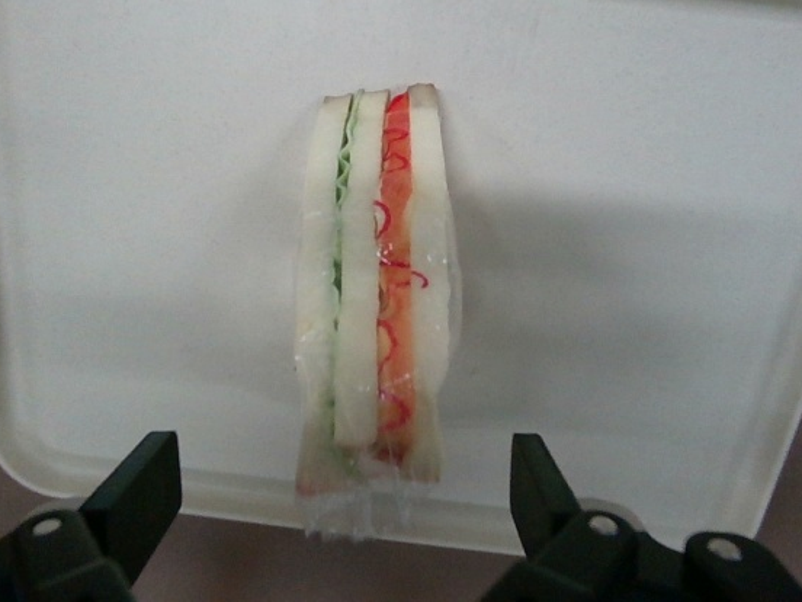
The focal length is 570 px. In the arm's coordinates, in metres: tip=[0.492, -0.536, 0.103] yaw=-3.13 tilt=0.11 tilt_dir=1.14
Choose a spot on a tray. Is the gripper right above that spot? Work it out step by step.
Tray: pixel (99, 121)
Spot straight below the gripper: (350, 441)
Gap right in the picture ≈ -0.115 m
Gap up in the picture ≈ 0.089 m
Picture right, in the arm's axes = (cos(yaw), sin(yaw)) = (cos(-3.13), sin(-3.13)) = (-1.000, -0.012)
Picture up, in the arm's axes = (-sin(yaw), cos(yaw)) = (0.012, -1.000)
Move = gap right × picture right + gap up × picture up = -0.115 × (-1.000, -0.012) + 0.089 × (0.012, -1.000) = (0.116, -0.088) m
Target = tip + move = (0.492, -0.536) + (0.116, -0.088) = (0.608, -0.624) m
Distance to move = √(0.116² + (-0.088)²) = 0.146 m
Lined up (within 0.02 m)? 0.146 ≥ 0.02, so no
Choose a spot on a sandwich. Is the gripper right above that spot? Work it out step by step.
Sandwich: pixel (372, 291)
Spot straight below the gripper: (350, 441)
Gap right in the picture ≈ 0.005 m
Gap up in the picture ≈ 0.037 m
Picture right, in the arm's axes = (cos(yaw), sin(yaw)) = (cos(-3.13), sin(-3.13)) = (-1.000, -0.012)
Picture up, in the arm's axes = (-sin(yaw), cos(yaw)) = (0.012, -1.000)
Move = gap right × picture right + gap up × picture up = 0.005 × (-1.000, -0.012) + 0.037 × (0.012, -1.000) = (-0.005, -0.037) m
Target = tip + move = (0.492, -0.536) + (-0.005, -0.037) = (0.487, -0.573) m
Distance to move = √((-0.005)² + (-0.037)²) = 0.037 m
Lined up (within 0.02 m)? 0.037 ≥ 0.02, so no
